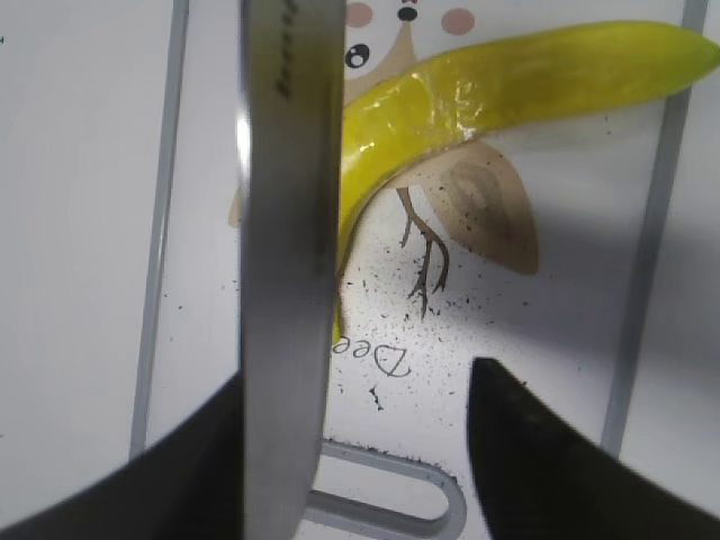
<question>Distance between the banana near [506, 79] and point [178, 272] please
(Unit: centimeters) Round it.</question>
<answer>17 centimeters.</answer>
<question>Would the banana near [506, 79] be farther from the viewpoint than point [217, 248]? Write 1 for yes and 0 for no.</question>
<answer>0</answer>
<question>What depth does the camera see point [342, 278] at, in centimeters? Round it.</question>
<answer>25 centimeters.</answer>
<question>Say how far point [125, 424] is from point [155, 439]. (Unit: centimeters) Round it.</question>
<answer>2 centimeters.</answer>
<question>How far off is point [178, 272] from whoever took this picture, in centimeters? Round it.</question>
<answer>27 centimeters.</answer>
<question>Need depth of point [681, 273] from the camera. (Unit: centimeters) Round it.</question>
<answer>23 centimeters.</answer>
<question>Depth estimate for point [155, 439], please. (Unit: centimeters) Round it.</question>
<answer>28 centimeters.</answer>
